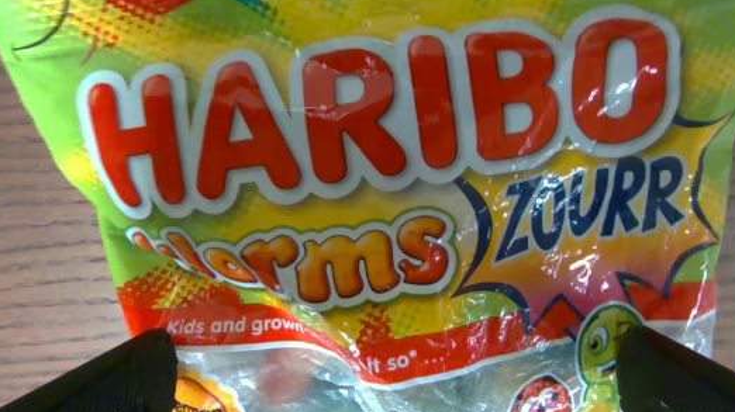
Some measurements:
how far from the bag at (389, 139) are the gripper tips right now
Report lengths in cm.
4.7 cm
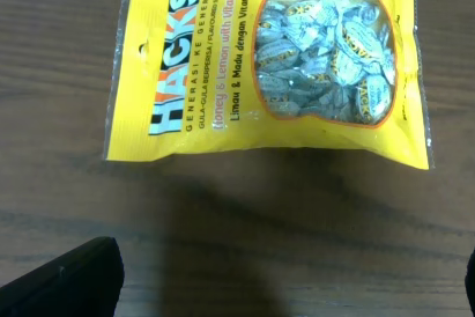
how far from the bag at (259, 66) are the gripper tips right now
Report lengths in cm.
11.1 cm
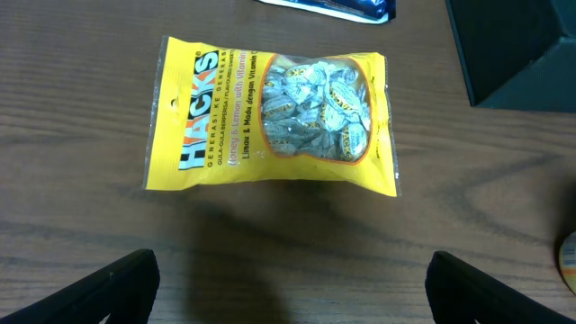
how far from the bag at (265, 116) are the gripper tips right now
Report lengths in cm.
11.1 cm
